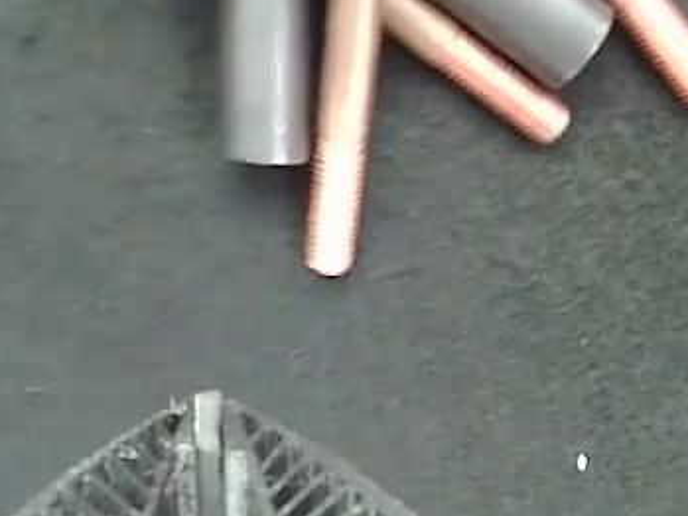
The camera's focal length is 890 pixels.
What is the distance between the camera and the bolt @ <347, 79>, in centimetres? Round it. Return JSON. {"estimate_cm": 17}
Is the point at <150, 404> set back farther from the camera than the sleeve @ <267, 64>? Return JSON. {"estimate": true}
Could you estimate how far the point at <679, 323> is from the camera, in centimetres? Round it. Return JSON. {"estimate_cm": 19}
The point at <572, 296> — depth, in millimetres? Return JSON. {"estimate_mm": 192}
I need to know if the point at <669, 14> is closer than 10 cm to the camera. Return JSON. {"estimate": false}
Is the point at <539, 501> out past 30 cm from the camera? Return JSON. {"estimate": false}
